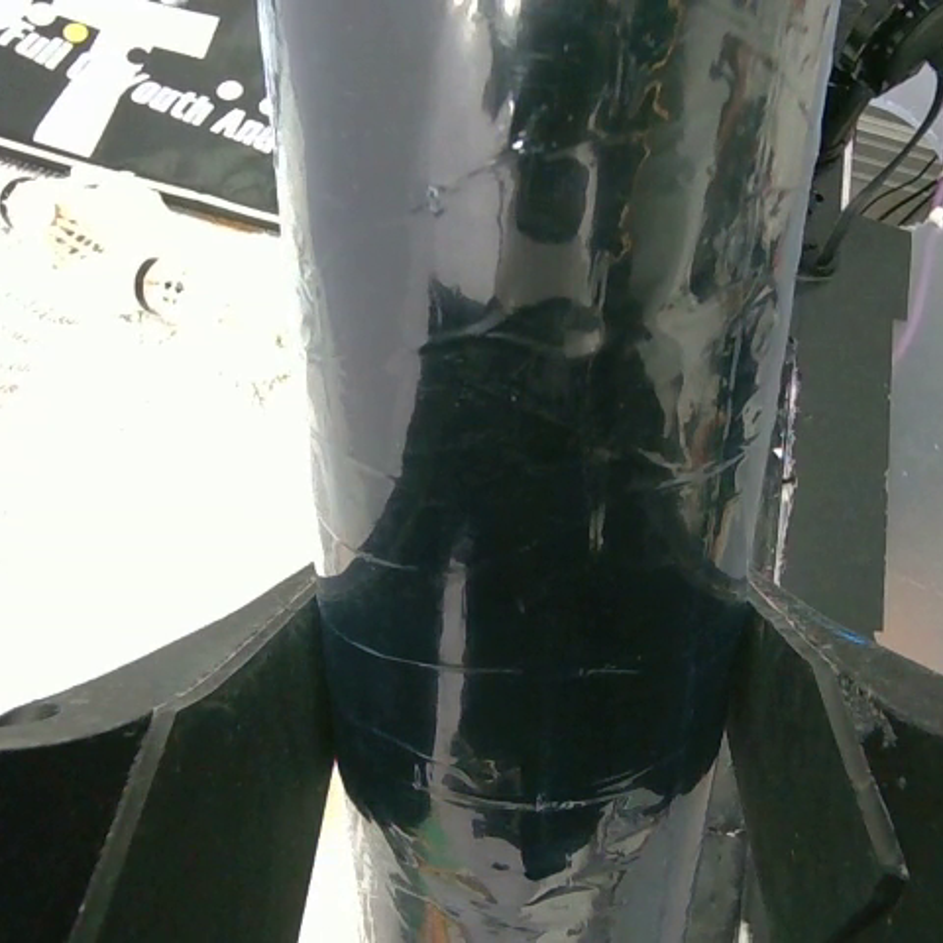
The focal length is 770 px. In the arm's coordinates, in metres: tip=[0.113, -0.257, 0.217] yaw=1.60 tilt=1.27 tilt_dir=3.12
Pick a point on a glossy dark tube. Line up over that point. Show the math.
Glossy dark tube: pixel (543, 201)
Spot straight below the gripper: (535, 571)
Error right in the picture ~ -0.012 m
Error up in the picture ~ 0.012 m
Picture right, in the arm's axes = (cos(yaw), sin(yaw)) = (cos(1.60), sin(1.60)) = (-0.029, 1.000)
Picture up, in the arm's axes = (-sin(yaw), cos(yaw)) = (-1.000, -0.029)
Move = error right * picture right + error up * picture up = -0.012 * (-0.029, 1.000) + 0.012 * (-1.000, -0.029) = (-0.012, -0.012) m
Target = tip + move = (0.113, -0.257) + (-0.012, -0.012) = (0.101, -0.269) m
Length of the move = sqrt((-0.012)**2 + (-0.012)**2) = 0.017 m
Lined up before the move (within 0.02 m)? 0.017 < 0.02, so yes
